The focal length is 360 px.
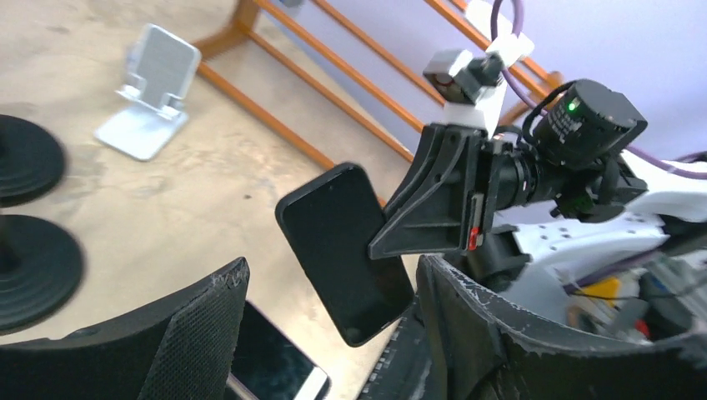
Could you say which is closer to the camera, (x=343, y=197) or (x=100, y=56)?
(x=343, y=197)

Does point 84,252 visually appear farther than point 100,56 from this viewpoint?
No

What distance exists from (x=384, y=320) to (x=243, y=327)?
6.96 inches

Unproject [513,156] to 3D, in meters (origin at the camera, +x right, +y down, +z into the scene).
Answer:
(0.135, -0.041, 0.312)

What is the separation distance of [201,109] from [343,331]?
1.386 feet

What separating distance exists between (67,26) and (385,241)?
56.5cm

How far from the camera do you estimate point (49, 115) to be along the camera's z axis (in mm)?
421

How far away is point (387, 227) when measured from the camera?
0.938 feet

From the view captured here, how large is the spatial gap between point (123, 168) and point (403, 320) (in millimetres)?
419

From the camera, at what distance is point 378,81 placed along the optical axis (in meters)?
0.63

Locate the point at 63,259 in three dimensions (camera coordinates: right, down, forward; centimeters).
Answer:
(-28.2, 5.3, 33.8)

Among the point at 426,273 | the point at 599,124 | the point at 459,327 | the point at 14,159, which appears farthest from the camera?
the point at 14,159

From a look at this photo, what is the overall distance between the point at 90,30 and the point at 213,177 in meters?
0.30

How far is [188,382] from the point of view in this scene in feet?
0.31

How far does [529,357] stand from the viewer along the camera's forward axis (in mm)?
64

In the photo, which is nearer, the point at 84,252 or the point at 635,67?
the point at 84,252

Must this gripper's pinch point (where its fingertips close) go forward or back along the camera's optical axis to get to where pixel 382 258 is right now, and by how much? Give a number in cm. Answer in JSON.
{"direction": "forward", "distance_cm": 14.6}

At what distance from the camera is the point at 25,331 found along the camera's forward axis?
307mm

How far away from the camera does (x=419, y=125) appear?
1.787 ft

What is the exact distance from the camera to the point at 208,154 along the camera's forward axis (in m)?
0.51

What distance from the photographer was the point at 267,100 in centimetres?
63.4

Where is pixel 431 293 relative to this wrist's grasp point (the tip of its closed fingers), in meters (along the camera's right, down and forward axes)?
(0.036, 0.010, -0.010)

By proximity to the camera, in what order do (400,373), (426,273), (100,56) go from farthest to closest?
1. (100,56)
2. (400,373)
3. (426,273)

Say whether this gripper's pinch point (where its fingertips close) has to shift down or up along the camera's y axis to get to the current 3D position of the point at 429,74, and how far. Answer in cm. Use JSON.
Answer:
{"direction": "up", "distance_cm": 13.2}

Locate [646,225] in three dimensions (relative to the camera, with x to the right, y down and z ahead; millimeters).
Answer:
(384, 29, 473)

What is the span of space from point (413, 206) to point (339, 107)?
1.610 ft

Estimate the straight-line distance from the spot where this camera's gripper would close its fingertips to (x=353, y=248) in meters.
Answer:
0.13
